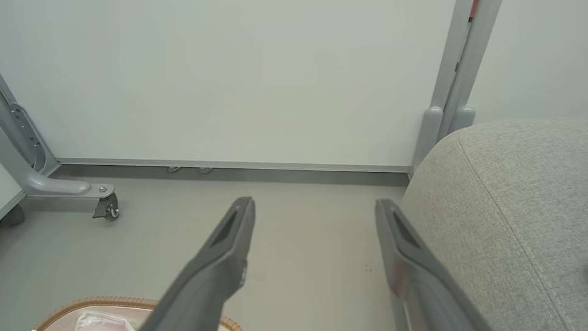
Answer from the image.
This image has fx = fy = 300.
Compute the depth of point x=530, y=66 in camera coordinates.
A. 14.6 in
B. 33.7 in
C. 22.2 in
D. 51.2 in
=> C
Checking: how far is point x=275, y=64 from my camera right now?
A. 24.1 in
B. 36.2 in
C. 54.5 in
=> A
From the camera, how far is point x=532, y=211?
A. 6.2 in
B. 3.9 in
C. 15.7 in
D. 9.9 in
=> D
What is the depth value of point x=516, y=87?
A. 23.3 in
B. 50.1 in
=> A
depth of point x=261, y=135
A. 28.0 in
B. 53.0 in
=> A
what is distance between point x=530, y=66 and point x=261, y=135
A. 61.8 in
B. 22.1 in
C. 43.9 in
D. 31.2 in
=> B
